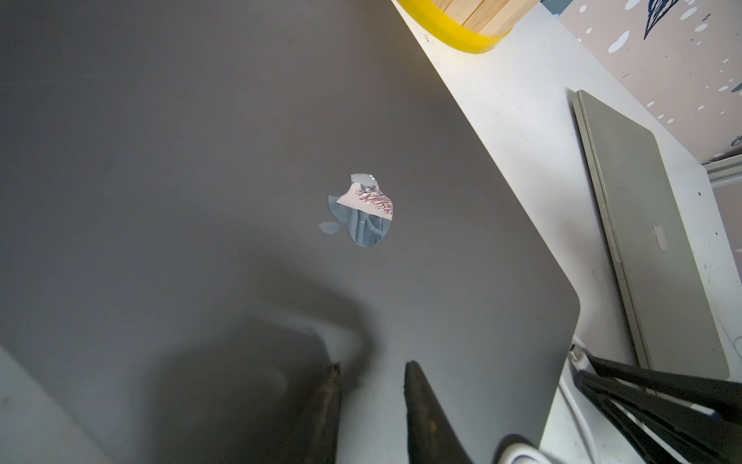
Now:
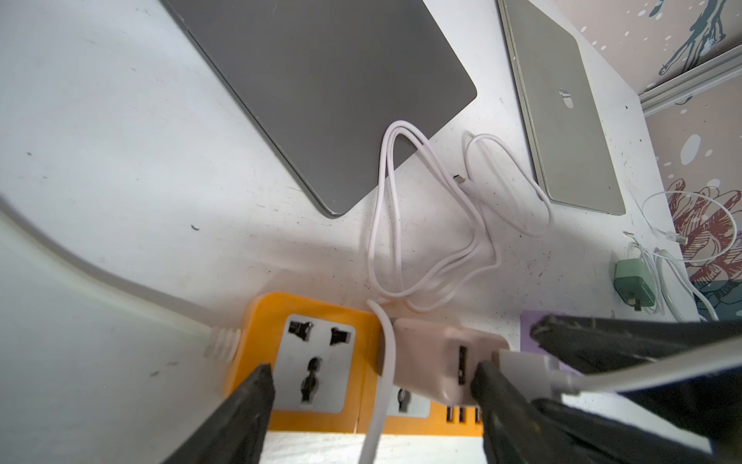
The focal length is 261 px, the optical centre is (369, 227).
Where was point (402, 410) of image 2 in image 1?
out of view
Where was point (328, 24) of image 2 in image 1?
[405, 319]
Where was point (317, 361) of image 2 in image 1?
out of view
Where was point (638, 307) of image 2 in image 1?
out of view
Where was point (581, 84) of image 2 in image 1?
[668, 201]
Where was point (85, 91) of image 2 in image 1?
out of view
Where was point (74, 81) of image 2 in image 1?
out of view
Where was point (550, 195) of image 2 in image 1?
hidden
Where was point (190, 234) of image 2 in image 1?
out of view
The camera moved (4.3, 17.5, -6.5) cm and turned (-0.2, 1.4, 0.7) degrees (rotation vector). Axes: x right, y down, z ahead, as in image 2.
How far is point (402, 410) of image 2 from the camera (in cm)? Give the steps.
Match in image 1: out of view, so can't triangulate
Depth by eye ≈ 12.7 cm
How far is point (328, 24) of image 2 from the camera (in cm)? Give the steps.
Match in image 1: (405, 319)
Lens distortion: small, but non-square pixels can throw off triangulation
Depth by eye ≈ 18.5 cm
